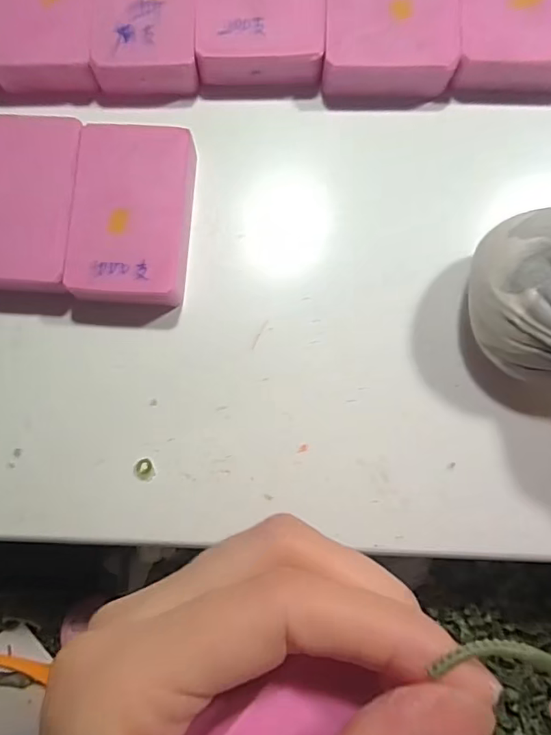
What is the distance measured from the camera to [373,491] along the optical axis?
20.0cm

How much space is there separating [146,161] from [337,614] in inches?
7.00

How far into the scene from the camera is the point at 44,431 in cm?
20.6

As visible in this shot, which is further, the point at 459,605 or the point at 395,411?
the point at 459,605

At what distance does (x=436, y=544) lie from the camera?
0.196m

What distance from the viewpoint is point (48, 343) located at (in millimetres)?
211

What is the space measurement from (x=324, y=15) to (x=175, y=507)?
20.7 centimetres

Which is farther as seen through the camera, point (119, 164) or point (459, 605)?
point (459, 605)

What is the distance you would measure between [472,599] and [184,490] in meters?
0.143

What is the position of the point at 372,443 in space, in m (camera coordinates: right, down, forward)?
(0.038, 0.030, 0.204)

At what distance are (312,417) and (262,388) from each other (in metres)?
0.023

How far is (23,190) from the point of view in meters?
0.203

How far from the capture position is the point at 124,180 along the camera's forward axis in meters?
0.203

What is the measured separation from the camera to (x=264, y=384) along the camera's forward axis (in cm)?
20.6

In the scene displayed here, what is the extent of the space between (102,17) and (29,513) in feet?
0.676

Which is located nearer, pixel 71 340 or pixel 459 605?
pixel 71 340

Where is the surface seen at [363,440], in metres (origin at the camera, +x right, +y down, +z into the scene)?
(0.034, 0.029, 0.204)

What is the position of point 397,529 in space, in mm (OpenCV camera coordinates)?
(46, 61, 197)

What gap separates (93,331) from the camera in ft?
0.696

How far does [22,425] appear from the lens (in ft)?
0.674
